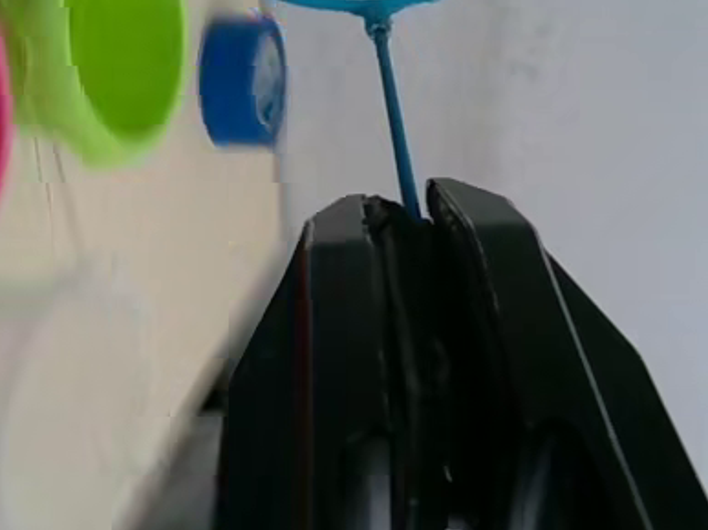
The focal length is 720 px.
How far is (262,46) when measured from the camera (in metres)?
0.580

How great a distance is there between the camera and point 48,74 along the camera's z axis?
0.252 meters

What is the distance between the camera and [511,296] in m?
0.066

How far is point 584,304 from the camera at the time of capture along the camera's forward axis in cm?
6.7

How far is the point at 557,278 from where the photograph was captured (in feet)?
0.225

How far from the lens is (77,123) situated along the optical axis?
26.3cm

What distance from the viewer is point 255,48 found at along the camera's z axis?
0.569 metres

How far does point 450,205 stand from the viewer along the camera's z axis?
0.257 feet
